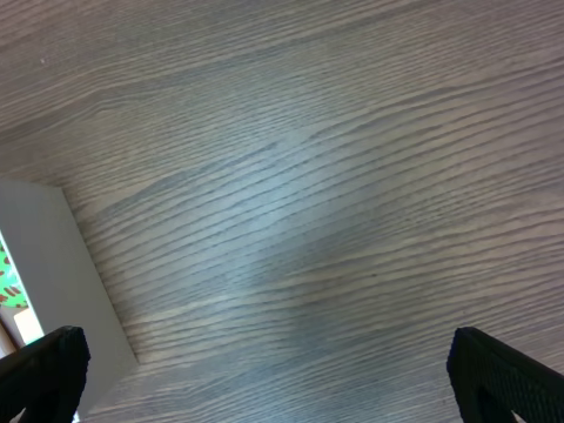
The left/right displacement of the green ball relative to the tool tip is 21 cm left.
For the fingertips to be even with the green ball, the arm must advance 17 cm.
